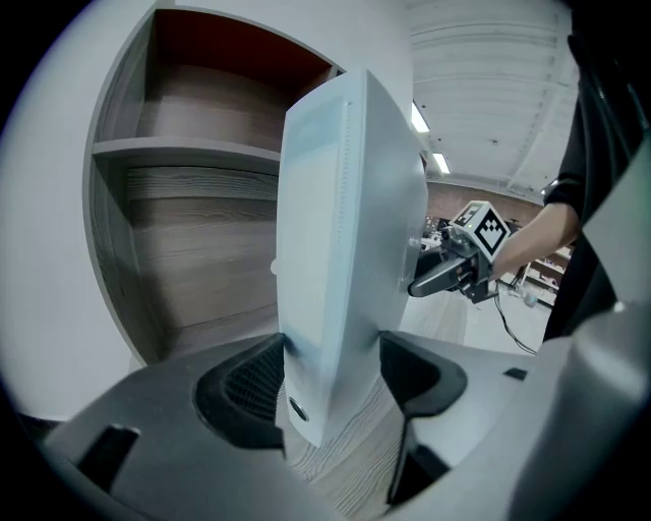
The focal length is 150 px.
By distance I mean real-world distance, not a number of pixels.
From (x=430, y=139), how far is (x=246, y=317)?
4151mm

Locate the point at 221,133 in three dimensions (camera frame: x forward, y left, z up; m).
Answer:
(0.204, 0.200, 0.238)

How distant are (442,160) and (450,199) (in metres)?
1.881

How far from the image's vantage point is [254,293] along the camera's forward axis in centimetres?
36.8

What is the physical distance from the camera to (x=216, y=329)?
0.286 metres

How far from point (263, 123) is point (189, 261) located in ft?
1.056

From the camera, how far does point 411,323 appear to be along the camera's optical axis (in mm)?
405

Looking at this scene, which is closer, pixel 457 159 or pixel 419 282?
pixel 419 282

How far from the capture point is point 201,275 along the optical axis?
0.268m

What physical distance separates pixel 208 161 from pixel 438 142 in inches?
163.62

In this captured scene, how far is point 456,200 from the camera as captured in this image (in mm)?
3716

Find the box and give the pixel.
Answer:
(346, 234)

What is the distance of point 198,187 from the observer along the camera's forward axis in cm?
20.8

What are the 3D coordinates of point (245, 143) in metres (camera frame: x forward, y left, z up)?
(0.242, 0.164, 0.233)

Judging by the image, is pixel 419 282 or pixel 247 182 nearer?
pixel 419 282

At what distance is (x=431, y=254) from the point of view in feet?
0.847

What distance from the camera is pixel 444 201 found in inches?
156.14

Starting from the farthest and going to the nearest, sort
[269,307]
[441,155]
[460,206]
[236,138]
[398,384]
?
[460,206] → [441,155] → [269,307] → [236,138] → [398,384]
